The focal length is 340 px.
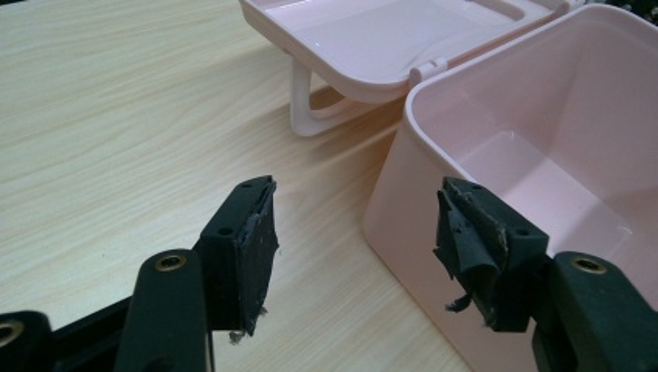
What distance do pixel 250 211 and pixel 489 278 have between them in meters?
0.058

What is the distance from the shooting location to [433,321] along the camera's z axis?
22.4 centimetres

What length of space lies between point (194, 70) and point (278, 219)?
183 mm

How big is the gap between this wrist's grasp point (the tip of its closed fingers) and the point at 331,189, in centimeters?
16.2

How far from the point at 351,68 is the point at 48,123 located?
253 mm

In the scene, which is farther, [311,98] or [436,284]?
[311,98]

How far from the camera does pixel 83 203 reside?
0.793 feet

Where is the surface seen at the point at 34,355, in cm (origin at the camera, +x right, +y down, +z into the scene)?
(-4.6, 2.7, 5.3)

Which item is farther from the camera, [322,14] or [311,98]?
[311,98]

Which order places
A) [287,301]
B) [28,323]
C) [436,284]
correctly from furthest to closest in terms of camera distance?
[287,301] > [436,284] > [28,323]

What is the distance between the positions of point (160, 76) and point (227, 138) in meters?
0.102

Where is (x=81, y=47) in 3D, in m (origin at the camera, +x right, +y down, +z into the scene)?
(-0.242, -0.136, 0.327)

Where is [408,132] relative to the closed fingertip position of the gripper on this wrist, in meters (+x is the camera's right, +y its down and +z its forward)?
(0.027, -0.031, 0.042)

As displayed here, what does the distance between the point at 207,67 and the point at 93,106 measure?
10.6 cm

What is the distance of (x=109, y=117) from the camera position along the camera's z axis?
0.939ft

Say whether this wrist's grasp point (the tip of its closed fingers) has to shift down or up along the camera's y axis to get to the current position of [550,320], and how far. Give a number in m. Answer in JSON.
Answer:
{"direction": "down", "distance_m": 0.021}

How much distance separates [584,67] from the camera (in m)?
0.263

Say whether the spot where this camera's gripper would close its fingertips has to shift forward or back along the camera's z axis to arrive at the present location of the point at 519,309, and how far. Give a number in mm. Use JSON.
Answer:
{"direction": "back", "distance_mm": 37}

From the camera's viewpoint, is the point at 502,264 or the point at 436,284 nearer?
the point at 502,264

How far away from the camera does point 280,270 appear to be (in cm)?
23.3

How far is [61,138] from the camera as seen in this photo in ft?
0.880

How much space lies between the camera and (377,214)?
0.715 feet

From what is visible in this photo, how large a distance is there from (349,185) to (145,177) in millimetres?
161

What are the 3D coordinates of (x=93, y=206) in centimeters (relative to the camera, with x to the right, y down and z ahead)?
(-16.9, 1.6, 24.1)

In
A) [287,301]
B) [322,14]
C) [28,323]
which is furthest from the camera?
[322,14]

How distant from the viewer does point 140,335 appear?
0.167 feet

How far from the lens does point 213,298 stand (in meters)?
0.073
